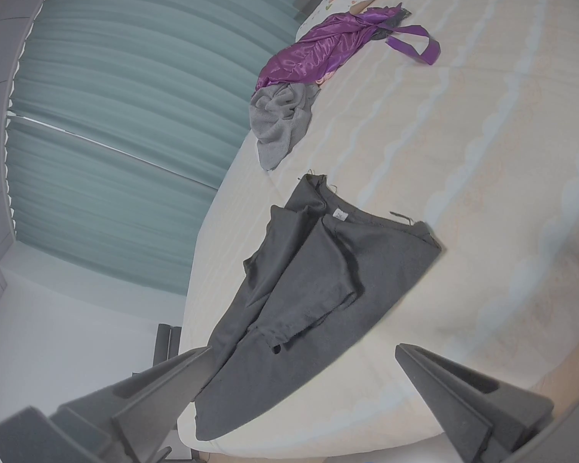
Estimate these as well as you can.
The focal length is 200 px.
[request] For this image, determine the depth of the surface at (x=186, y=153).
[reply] 154.5 cm from the camera.
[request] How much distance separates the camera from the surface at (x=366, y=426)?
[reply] Estimated at 10.0 cm.
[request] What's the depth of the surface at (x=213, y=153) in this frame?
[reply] That's 159.9 cm.
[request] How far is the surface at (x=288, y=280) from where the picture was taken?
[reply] Depth: 23.2 cm.
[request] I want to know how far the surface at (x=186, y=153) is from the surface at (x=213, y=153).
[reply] Close to 23.2 cm.
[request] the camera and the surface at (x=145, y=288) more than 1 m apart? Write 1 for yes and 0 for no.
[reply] 1
